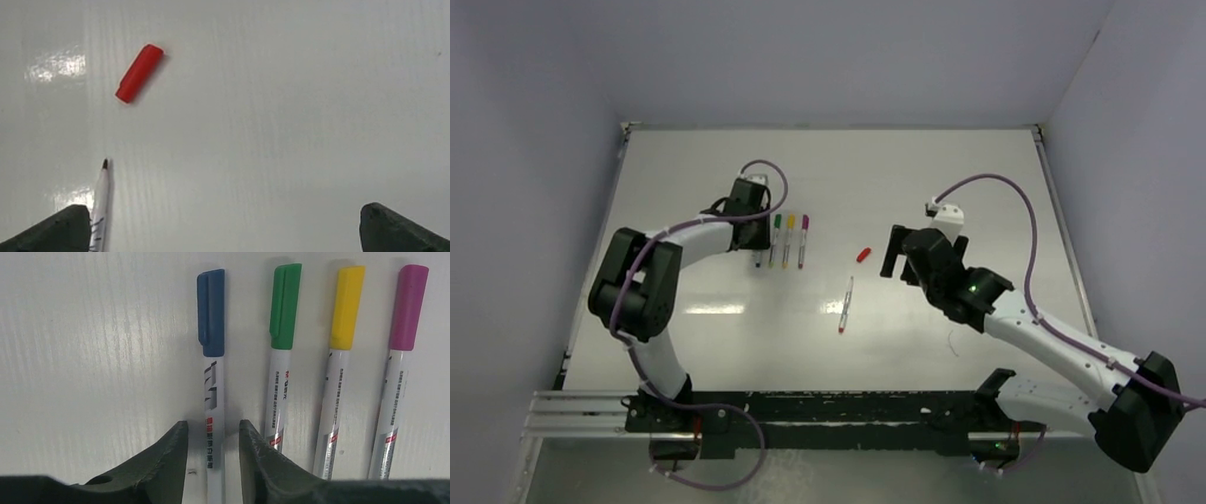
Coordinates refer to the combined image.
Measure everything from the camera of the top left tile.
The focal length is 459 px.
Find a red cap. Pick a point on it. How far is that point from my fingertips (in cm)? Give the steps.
Where the fingertips would meet: pixel (223, 215), depth ≈ 15.0 cm
Red cap: pixel (139, 73), depth ≈ 29.4 cm
Ahead = object depth − fingertip depth = 29.4 − 15.0 = 14.4 cm
Right of the fingertips ≈ -5.6 cm
Down from the fingertips ≈ -7.6 cm
Distance = √(ahead² + right² + down²) = √(14.4² + (-5.6)² + (-7.6)²) = 17.2 cm
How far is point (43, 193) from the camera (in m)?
0.312
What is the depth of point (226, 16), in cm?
29.3
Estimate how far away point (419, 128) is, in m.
0.268
